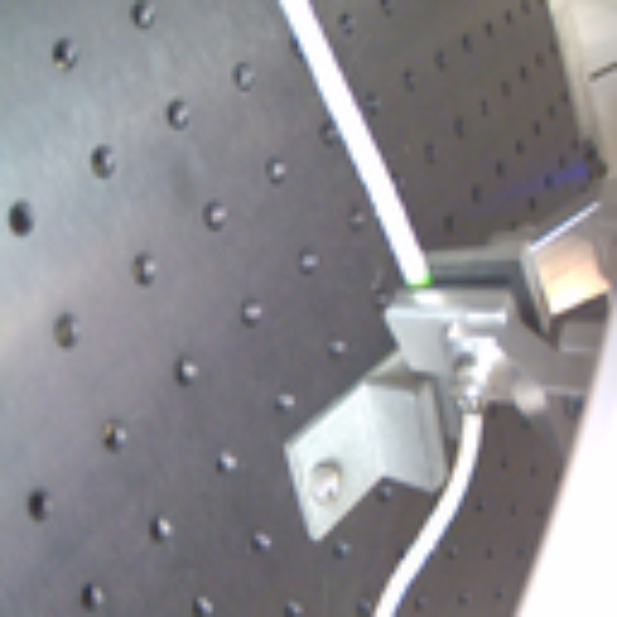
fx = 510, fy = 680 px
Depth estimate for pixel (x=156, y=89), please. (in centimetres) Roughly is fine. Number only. 13
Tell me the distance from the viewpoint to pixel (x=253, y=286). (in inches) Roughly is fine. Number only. 6
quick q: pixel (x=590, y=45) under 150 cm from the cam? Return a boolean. true
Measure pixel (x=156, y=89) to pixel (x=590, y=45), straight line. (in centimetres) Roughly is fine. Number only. 77
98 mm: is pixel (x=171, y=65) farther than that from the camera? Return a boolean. true
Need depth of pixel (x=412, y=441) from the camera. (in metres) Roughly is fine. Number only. 0.16
